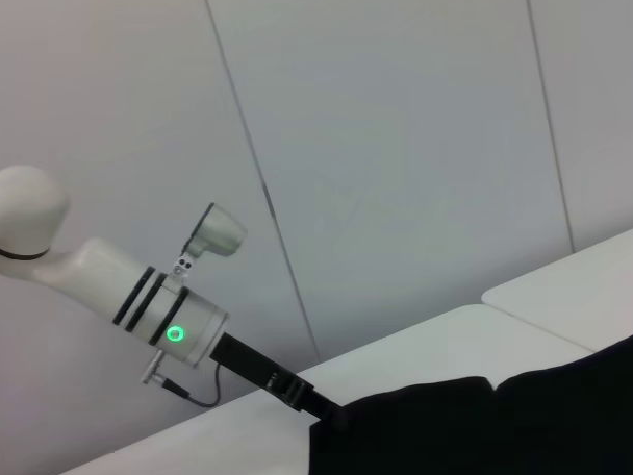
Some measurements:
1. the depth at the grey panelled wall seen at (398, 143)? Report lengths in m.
Somewhere near 0.798 metres.
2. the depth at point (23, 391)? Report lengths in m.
Somewhere near 0.741 metres.
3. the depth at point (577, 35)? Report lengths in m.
Somewhere near 0.817 metres.
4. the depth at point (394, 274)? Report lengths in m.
Somewhere near 0.837 metres.
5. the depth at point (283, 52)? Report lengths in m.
Somewhere near 0.742 metres.
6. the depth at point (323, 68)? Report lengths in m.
Somewhere near 0.756 metres.
